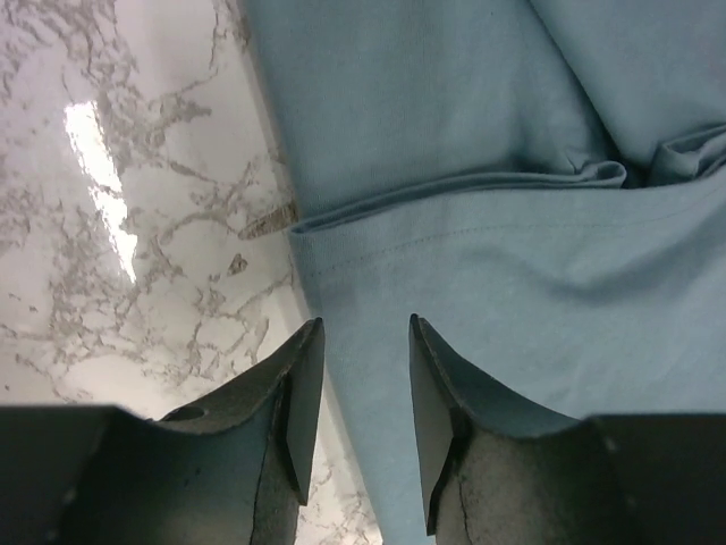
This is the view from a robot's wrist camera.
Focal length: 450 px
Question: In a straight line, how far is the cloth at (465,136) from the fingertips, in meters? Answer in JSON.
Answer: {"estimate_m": 0.076}

